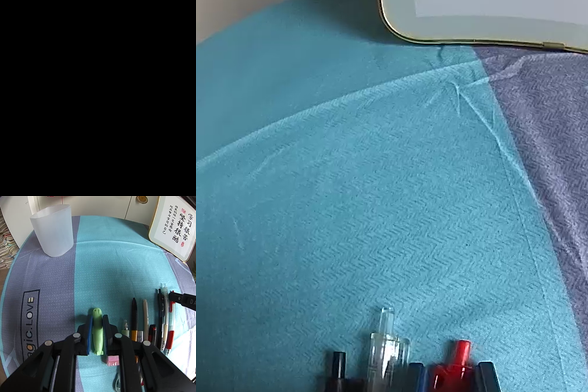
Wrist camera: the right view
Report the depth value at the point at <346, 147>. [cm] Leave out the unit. 17.9
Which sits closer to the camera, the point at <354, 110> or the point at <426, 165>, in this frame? point at <426, 165>
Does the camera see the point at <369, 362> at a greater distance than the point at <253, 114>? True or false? false
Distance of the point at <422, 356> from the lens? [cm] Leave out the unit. 12.3
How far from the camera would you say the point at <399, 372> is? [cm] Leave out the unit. 12.1
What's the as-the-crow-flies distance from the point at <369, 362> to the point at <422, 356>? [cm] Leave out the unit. 2.0
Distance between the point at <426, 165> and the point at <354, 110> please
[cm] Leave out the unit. 5.5
